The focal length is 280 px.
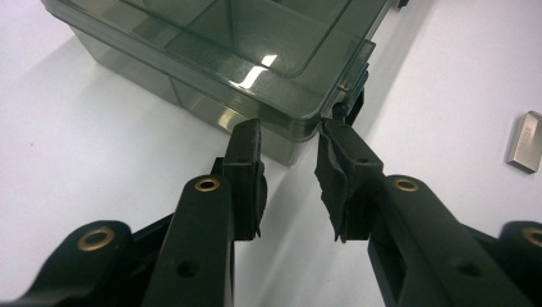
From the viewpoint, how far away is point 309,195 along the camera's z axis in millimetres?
128

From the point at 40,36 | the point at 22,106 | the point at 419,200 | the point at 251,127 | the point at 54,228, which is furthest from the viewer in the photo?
the point at 40,36

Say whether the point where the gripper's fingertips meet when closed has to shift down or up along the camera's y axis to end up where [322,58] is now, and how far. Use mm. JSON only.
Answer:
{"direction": "up", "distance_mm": 39}

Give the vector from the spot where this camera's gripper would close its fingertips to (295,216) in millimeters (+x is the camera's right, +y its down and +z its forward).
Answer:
(1, 26, 11)

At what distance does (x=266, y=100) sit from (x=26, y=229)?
113 mm

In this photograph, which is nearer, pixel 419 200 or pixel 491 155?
pixel 419 200

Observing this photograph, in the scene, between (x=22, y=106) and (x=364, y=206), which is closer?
(x=364, y=206)

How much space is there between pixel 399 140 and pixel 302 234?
72 mm

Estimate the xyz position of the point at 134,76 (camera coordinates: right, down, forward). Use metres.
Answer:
(-0.069, -0.039, 0.140)

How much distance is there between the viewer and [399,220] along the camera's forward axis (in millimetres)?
60

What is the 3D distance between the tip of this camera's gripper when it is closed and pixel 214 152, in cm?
4.4

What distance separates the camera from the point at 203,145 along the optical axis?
0.446ft

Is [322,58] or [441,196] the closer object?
[322,58]

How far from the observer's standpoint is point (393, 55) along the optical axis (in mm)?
171

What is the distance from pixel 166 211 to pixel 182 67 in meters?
0.06

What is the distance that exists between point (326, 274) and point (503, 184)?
10.0 cm

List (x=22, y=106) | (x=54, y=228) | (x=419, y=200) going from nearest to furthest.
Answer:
(x=419, y=200)
(x=54, y=228)
(x=22, y=106)

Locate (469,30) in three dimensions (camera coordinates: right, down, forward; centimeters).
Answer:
(13.4, -8.4, 18.6)

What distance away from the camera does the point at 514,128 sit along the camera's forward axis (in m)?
0.15

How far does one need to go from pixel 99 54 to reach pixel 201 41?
0.229 ft

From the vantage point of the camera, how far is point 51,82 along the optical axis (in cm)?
14.8

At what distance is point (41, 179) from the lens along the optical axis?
12.4cm

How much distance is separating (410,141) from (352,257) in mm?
69

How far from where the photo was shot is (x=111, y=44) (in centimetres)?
11.8

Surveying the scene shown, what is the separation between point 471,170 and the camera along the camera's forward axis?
138 mm

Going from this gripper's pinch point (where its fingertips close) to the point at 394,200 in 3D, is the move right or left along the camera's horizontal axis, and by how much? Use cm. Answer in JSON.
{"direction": "right", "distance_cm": 1.9}

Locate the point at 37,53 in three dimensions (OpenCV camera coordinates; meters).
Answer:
(-0.132, -0.057, 0.156)
